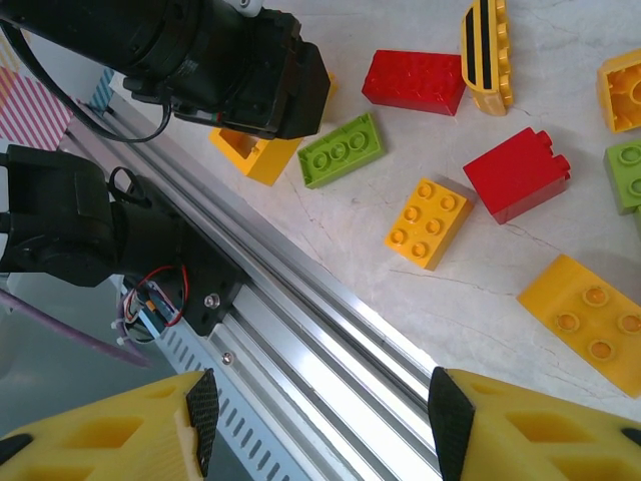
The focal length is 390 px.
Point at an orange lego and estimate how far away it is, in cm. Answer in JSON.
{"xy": [435, 212], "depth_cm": 23.3}
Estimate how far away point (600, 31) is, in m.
0.22
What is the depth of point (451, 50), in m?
0.26
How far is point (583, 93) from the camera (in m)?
0.22
